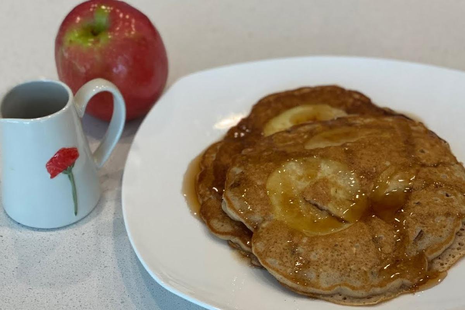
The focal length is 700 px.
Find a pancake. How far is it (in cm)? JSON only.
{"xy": [263, 126], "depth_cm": 46.7}
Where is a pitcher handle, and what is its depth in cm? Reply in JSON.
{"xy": [114, 119], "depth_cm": 44.0}
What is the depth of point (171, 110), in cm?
47.6
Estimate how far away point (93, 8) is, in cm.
47.0
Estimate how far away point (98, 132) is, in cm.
49.6
